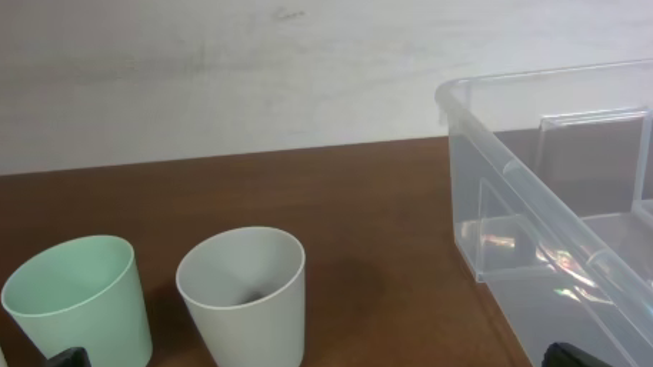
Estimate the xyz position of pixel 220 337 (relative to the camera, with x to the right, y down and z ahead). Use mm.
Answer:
(-60, 88, 258)

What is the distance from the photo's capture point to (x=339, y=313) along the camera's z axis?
0.349m

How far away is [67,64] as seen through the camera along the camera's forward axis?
58.7 cm

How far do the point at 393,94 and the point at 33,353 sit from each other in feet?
1.550

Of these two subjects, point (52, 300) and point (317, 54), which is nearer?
point (52, 300)

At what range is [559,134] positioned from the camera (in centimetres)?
38.8

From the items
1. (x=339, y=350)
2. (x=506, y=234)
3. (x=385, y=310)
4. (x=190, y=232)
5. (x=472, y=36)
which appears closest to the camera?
(x=506, y=234)

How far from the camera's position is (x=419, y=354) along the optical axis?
307 mm

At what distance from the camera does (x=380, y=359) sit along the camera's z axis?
307mm

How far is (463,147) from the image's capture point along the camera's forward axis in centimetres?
33.1

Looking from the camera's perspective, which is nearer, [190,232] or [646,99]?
[646,99]

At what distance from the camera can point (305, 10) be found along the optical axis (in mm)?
562

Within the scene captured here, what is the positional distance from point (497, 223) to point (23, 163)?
2.089 ft

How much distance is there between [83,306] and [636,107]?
1.432 feet

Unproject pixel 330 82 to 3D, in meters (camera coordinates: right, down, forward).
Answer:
(0.005, -0.128, 0.598)

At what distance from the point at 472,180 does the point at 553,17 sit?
345mm

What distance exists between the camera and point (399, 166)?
561mm

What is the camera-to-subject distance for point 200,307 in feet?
0.801

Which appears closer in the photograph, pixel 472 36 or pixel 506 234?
pixel 506 234

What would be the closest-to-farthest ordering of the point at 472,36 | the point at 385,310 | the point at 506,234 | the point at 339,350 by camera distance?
the point at 506,234, the point at 339,350, the point at 385,310, the point at 472,36

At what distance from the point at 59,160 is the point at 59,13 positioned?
0.644 ft

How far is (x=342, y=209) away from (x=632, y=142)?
0.267 metres

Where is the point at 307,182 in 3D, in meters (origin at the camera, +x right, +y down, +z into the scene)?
(-0.022, -0.001, 0.544)
